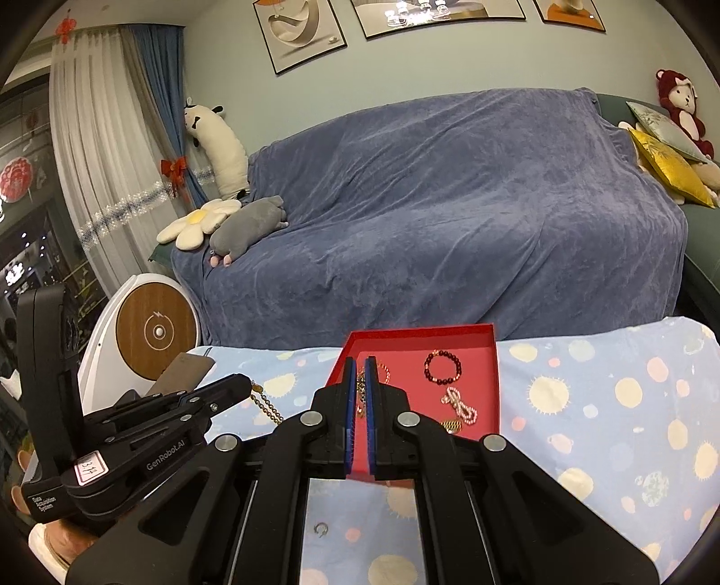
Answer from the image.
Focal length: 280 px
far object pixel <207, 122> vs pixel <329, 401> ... pixel <207, 122>
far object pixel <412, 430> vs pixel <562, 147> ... pixel <562, 147>
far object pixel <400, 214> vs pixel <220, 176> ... pixel <220, 176>
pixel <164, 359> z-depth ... 993mm
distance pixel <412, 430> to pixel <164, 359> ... 1312mm
